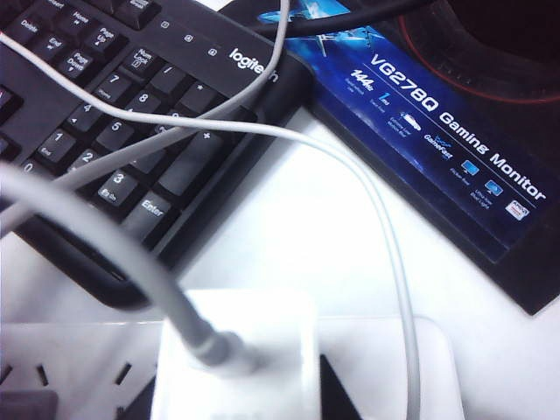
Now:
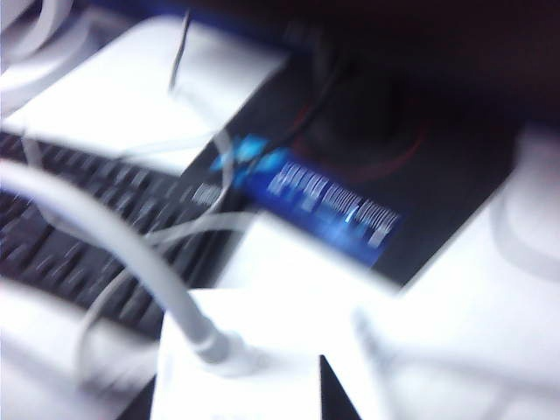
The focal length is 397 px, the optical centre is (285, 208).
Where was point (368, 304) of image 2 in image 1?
[465, 326]
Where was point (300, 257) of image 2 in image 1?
[366, 216]
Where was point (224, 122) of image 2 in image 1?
out of view
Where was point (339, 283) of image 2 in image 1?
[421, 277]
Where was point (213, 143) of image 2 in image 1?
out of view
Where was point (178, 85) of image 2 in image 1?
out of view
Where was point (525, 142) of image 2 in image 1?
out of view
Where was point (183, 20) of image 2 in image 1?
out of view
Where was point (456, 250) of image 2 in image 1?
out of view
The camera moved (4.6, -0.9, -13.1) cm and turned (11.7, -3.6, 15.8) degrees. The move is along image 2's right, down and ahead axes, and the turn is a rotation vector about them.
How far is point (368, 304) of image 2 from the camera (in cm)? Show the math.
In image 1: (465, 326)
Lens distortion: small
Without the rotation = (465, 326) rotated by (-11.7, 3.6, -15.8) degrees = (551, 361)
Shift in x = 551 − 368 = 183 px
Pixels from centre = 551 − 285 = 266 px
Depth = (focal length × move right − pixels from centre × move ahead) / shift = (397 × 4.6 − 266 × (-13.1)) / 183 = (1826.2 − (-3484.6)) / 183 = 5310.8 / 183 = 29.0 cm
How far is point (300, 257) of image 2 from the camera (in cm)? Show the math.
In image 1: (366, 216)
Lens distortion: small
Without the rotation = (366, 216) rotated by (-11.7, 3.6, -15.8) degrees = (404, 271)
Shift in x = 404 − 300 = 104 px
Pixels from centre = 404 − 285 = 119 px
Depth = (focal length × move right − pixels from centre × move ahead) / shift = (397 × 4.6 − 119 × (-13.1)) / 104 = (1826.2 − (-1558.9)) / 104 = 3385.1 / 104 = 32.5 cm
